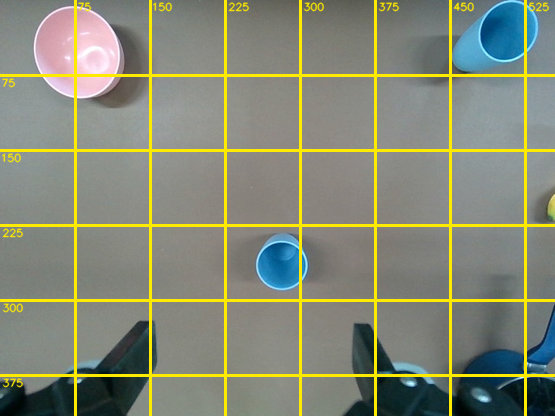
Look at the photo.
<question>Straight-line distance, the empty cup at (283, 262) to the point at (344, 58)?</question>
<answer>0.363 meters</answer>
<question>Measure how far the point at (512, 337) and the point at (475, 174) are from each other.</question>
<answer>0.322 meters</answer>
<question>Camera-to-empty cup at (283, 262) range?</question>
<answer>0.599 meters</answer>
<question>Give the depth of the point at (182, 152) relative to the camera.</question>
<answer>0.589 meters</answer>
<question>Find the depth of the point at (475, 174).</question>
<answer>0.580 meters</answer>
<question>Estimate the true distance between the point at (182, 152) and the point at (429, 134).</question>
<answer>0.429 meters</answer>
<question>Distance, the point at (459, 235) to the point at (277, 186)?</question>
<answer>0.336 meters</answer>
